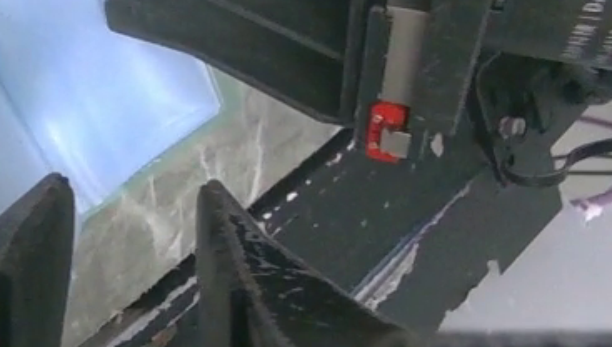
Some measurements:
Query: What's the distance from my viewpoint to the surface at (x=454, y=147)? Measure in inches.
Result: 15 in from the camera.
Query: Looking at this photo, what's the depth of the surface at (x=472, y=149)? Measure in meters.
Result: 0.38 m, roughly.
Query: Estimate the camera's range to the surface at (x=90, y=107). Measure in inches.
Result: Around 9 in.
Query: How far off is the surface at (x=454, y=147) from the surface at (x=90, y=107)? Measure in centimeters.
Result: Straight line: 20 cm.
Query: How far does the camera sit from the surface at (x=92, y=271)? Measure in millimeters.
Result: Depth: 244 mm.
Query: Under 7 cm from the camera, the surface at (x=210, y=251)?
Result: no
